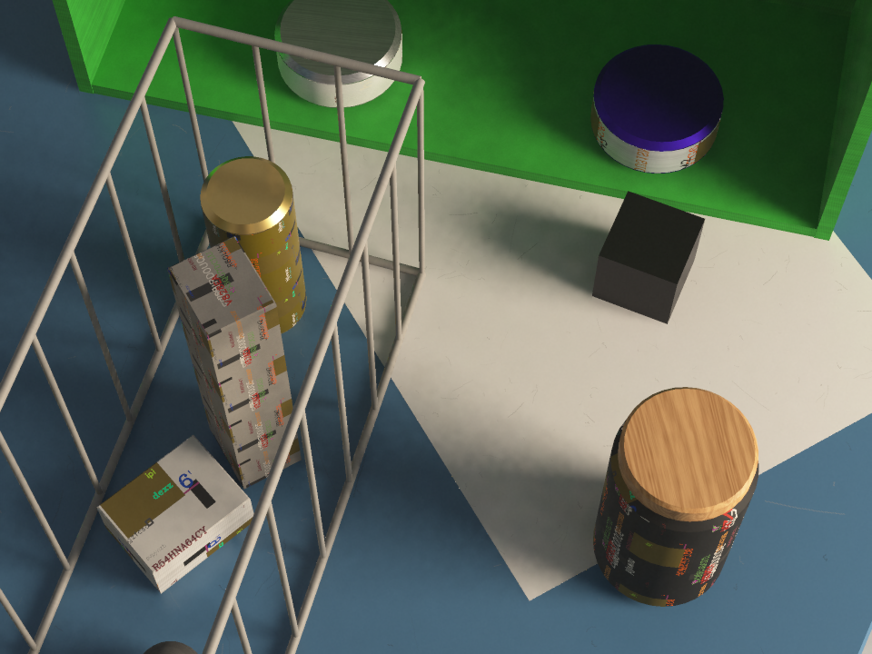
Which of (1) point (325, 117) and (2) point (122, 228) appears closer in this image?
(2) point (122, 228)

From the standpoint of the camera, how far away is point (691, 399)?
0.934m

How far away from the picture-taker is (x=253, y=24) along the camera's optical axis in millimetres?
1217

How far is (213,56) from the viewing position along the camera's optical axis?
3.950ft

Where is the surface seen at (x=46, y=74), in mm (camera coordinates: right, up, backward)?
(-268, 173, -1209)

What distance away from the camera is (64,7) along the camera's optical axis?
3.675 feet

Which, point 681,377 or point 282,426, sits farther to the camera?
point 681,377

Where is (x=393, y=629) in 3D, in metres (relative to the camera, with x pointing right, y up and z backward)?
(-0.025, -0.176, -1.023)

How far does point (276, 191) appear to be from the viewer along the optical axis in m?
1.006

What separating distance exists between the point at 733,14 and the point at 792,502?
36.2 cm

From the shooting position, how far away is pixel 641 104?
1.143 m

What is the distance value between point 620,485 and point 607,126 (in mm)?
300

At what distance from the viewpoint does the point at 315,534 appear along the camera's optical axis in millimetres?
1051

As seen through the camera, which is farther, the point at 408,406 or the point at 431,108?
the point at 431,108

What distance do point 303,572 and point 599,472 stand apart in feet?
0.620

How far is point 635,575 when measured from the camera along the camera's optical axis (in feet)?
3.257

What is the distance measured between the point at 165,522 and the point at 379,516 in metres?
0.128
